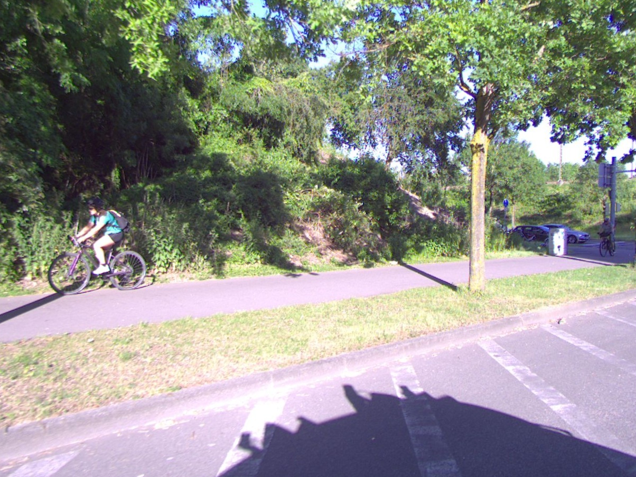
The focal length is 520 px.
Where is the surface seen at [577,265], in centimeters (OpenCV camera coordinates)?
(803, 80, 1659)

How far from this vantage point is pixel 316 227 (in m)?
17.0

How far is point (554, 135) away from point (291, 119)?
414 inches

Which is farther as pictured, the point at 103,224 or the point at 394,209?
the point at 394,209

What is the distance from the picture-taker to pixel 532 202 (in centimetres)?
7395

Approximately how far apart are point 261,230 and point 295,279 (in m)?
2.69

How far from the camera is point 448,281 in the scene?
11888 millimetres

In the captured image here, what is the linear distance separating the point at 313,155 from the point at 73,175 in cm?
1096

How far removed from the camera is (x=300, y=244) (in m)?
15.2

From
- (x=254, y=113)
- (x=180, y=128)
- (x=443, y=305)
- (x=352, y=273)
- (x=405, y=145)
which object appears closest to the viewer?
(x=443, y=305)

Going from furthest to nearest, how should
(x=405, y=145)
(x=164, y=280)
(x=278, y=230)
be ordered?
(x=405, y=145)
(x=278, y=230)
(x=164, y=280)

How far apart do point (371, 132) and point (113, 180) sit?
1757 cm

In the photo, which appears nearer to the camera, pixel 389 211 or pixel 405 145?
pixel 389 211

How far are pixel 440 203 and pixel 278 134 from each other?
433 inches

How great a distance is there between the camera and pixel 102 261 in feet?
30.3

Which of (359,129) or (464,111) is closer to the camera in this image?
(464,111)

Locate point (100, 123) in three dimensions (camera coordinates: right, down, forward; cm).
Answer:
(-698, -353, 1645)

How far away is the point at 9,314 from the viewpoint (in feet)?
23.1

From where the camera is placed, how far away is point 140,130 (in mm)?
16215

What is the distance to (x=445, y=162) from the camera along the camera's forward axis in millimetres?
27150

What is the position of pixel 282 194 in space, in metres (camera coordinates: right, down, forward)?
(-1.05, -1.24, 15.34)

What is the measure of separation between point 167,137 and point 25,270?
7.73 metres

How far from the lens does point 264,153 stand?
18842 millimetres
